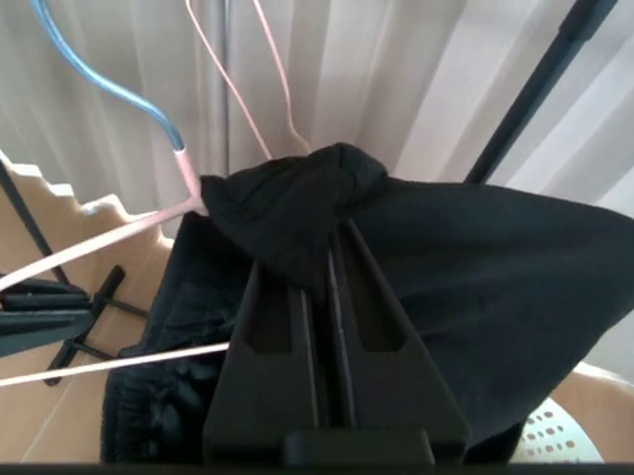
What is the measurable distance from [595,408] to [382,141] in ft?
3.725

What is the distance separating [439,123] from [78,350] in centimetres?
114.6

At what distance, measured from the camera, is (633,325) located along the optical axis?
1.182 m

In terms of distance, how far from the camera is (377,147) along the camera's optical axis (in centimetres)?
95.1

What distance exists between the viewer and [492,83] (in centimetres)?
76.4

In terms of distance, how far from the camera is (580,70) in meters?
0.712

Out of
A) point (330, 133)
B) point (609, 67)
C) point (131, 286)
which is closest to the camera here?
point (609, 67)

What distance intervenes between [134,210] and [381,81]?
0.957 metres

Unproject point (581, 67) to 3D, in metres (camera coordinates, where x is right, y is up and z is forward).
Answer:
(0.417, 0.268, 0.708)

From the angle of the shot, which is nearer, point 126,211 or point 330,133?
point 330,133

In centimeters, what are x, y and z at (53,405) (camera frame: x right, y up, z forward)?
(-73.6, -47.2, 111.6)

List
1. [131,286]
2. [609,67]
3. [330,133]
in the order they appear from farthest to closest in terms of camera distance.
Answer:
[131,286]
[330,133]
[609,67]

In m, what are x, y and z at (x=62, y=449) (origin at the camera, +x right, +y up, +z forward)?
(-0.683, -0.572, 1.073)

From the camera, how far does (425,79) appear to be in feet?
2.602

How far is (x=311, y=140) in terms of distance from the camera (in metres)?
1.017

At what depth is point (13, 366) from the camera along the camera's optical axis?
1.137 m

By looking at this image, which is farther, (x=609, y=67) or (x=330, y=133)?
(x=330, y=133)

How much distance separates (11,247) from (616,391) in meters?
2.067

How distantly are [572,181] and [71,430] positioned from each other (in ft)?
4.422

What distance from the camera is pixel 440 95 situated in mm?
809

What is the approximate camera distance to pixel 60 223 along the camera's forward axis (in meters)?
1.403

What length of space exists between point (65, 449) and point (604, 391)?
1.631 metres
